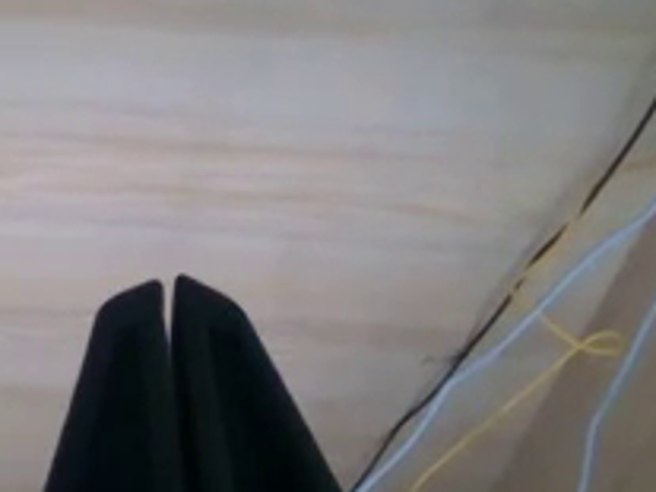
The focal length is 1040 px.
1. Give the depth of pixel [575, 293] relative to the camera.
102.3 centimetres.
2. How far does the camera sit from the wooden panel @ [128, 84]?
It's roughly 79.7 centimetres from the lens.
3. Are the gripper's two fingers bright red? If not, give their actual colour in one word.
Black
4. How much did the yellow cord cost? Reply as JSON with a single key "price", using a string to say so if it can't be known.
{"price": "can't tell from the photo"}
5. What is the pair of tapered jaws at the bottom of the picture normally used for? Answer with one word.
Grasping
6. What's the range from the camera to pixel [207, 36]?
Roughly 78.9 centimetres from the viewpoint.
